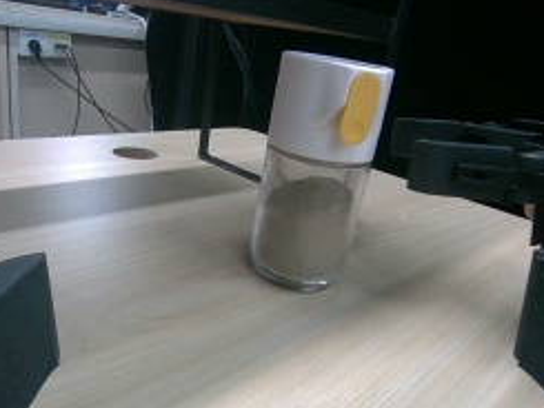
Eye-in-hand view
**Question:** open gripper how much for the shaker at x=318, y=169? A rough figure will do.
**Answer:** 0.06 metres.

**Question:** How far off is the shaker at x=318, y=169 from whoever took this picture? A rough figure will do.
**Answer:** 0.29 metres.

